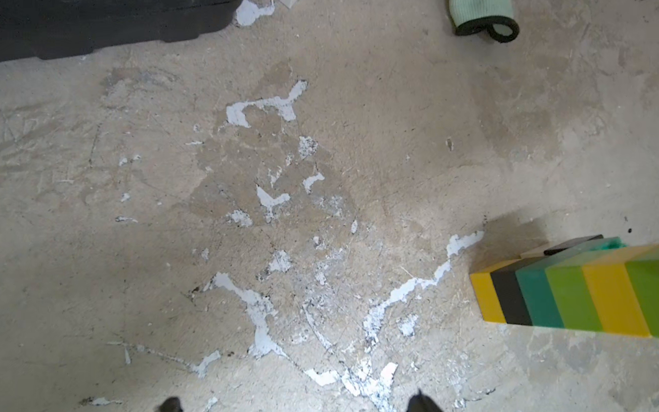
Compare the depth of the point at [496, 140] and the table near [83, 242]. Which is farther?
The point at [496, 140], it's more distant.
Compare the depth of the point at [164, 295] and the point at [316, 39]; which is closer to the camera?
Should be the point at [164, 295].
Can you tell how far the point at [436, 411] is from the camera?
The depth is 3.3 inches.
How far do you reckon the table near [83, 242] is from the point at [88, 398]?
It's about 3.0 inches.
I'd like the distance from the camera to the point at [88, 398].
Looks like 6.2 inches.
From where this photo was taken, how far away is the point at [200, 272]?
It's roughly 7.4 inches from the lens.
